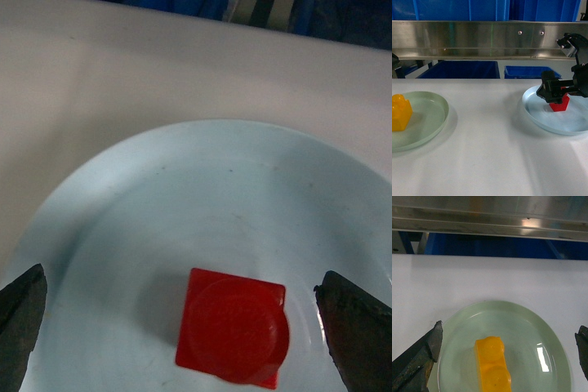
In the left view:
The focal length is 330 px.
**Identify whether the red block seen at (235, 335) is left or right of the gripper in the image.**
Right

